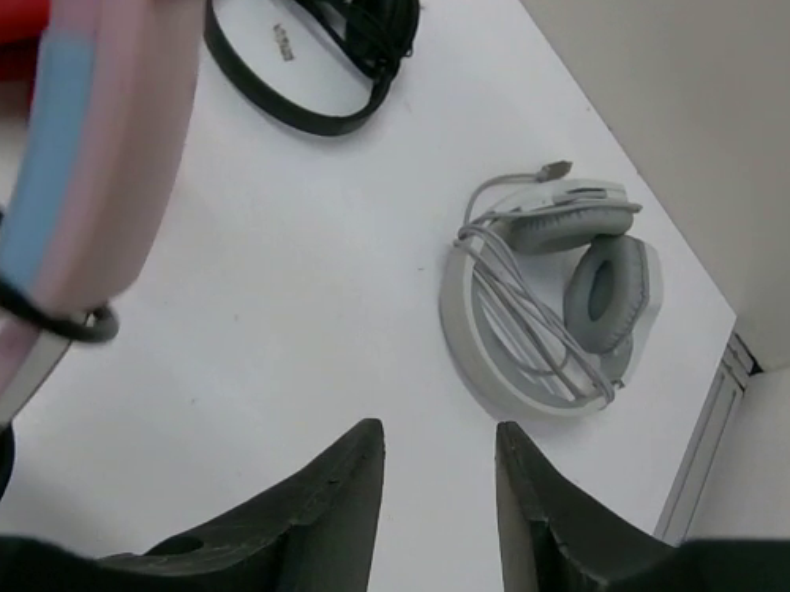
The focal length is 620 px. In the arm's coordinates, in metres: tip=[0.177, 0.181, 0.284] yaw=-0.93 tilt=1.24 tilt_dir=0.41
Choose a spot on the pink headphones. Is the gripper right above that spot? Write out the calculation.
Pink headphones: pixel (122, 38)
Spot straight below the gripper: (190, 496)
Gap right in the picture ≈ -0.079 m
Gap up in the picture ≈ 0.016 m
Picture right, in the arm's axes = (cos(yaw), sin(yaw)) = (cos(-0.93), sin(-0.93)) = (0.598, -0.802)
Picture up, in the arm's axes = (-sin(yaw), cos(yaw)) = (0.802, 0.598)
Move = gap right × picture right + gap up × picture up = -0.079 × (0.598, -0.802) + 0.016 × (0.802, 0.598) = (-0.034, 0.073) m
Goal = tip + move = (0.177, 0.181) + (-0.034, 0.073) = (0.143, 0.254) m
Distance to move = √((-0.034)² + 0.073²) = 0.081 m
Lined up (within 0.02 m)? 0.081 ≥ 0.02, so no
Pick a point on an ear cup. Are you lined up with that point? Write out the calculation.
Ear cup: pixel (607, 296)
Spot straight below the gripper: (190, 496)
Gap right in the picture ≈ 0.317 m
Gap up in the picture ≈ 0.188 m
Picture right, in the arm's axes = (cos(yaw), sin(yaw)) = (cos(-0.93), sin(-0.93)) = (0.598, -0.802)
Picture up, in the arm's axes = (-sin(yaw), cos(yaw)) = (0.802, 0.598)
Move = gap right × picture right + gap up × picture up = 0.317 × (0.598, -0.802) + 0.188 × (0.802, 0.598) = (0.340, -0.142) m
Goal = tip + move = (0.177, 0.181) + (0.340, -0.142) = (0.517, 0.039) m
Distance to move = √(0.340² + (-0.142)²) = 0.368 m
Lined up (within 0.02 m)? 0.368 ≥ 0.02, so no
